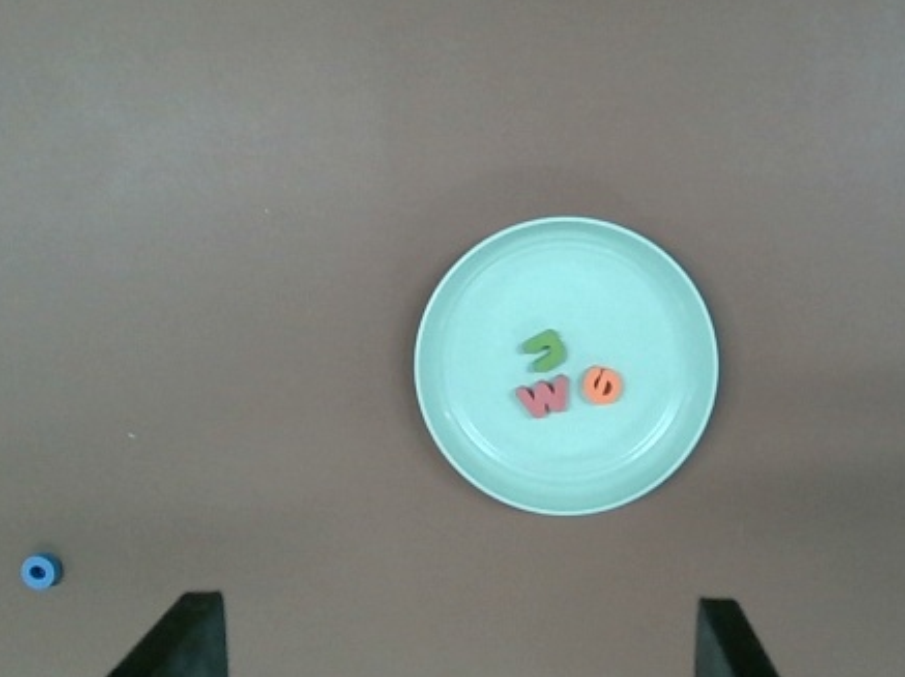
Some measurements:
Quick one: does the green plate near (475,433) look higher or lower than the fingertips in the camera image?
higher
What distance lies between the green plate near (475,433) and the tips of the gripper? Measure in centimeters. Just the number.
38.4
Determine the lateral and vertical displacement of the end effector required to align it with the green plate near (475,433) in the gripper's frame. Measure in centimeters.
1.7 to the left; 5.9 down
